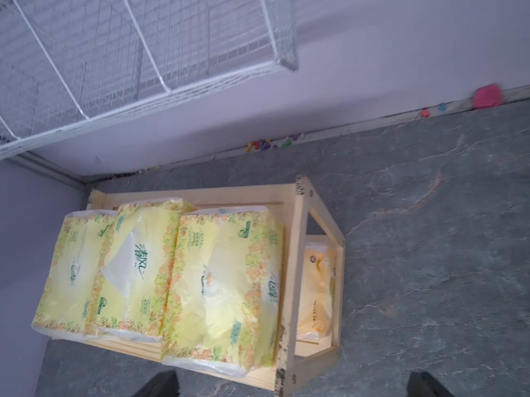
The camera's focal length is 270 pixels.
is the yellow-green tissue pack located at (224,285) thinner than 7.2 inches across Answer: yep
